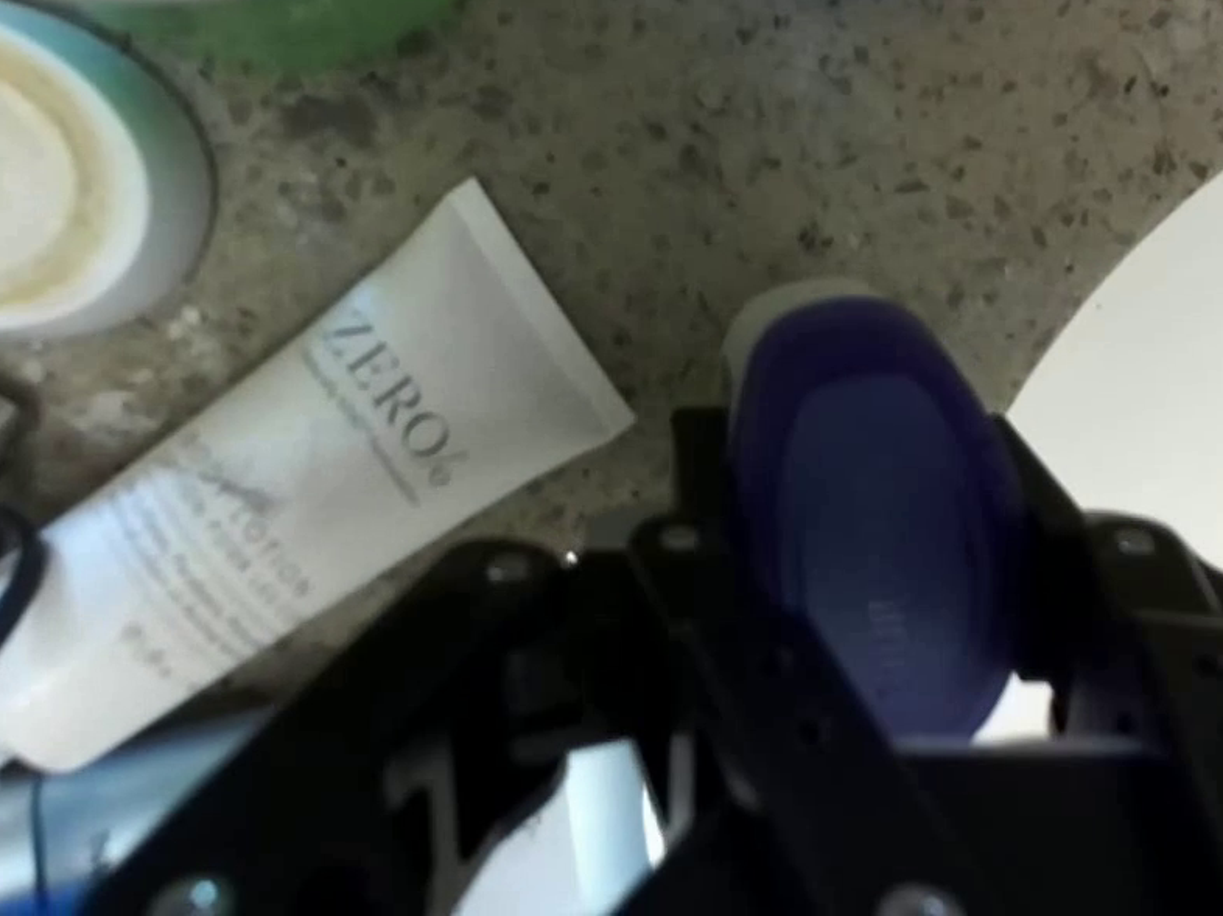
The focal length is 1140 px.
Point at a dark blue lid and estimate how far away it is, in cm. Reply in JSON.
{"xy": [878, 493], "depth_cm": 14.0}
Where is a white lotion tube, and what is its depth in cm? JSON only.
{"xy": [436, 392], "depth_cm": 16.5}
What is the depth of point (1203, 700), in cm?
9.3
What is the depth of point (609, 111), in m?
0.18
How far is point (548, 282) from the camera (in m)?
0.18
